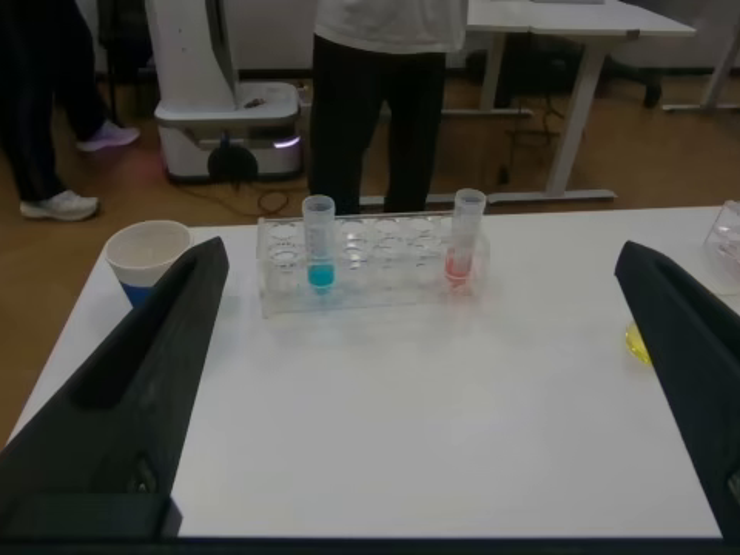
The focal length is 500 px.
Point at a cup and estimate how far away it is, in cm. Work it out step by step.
Pixel: (142, 248)
Endpoints: (117, 279), (174, 222)
Apparent span = sqrt((174 - 117)**2 + (279 - 222)**2) = 81 px
Real span ~ 7.9 cm
Distance = focal length * real span / apparent span = 500 * 7.9 / 81 = 48.8 cm
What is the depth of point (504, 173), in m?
2.239
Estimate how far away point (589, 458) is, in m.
0.410
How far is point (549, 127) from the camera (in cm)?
279.1
